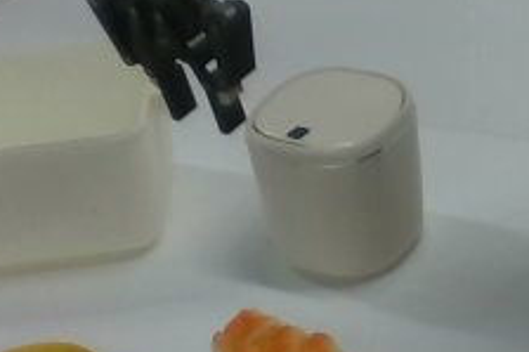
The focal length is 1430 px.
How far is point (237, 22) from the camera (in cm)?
91.7
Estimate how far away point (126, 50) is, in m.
0.999
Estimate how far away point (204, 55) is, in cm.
95.0
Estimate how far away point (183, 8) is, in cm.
92.3
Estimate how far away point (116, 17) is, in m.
0.992
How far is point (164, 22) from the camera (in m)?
0.931
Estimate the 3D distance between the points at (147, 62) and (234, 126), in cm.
7.7
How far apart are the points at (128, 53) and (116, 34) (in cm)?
1.6
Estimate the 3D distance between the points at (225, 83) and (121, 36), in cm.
10.1
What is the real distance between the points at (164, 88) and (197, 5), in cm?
10.1
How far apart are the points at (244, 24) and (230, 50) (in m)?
0.019
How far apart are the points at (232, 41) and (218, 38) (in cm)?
1.0
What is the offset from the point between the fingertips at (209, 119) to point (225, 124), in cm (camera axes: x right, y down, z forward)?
1.4, 0.5, -2.9
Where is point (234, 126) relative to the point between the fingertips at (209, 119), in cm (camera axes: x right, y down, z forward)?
2.1, 0.6, -3.0
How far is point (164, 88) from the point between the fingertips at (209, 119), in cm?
3.8
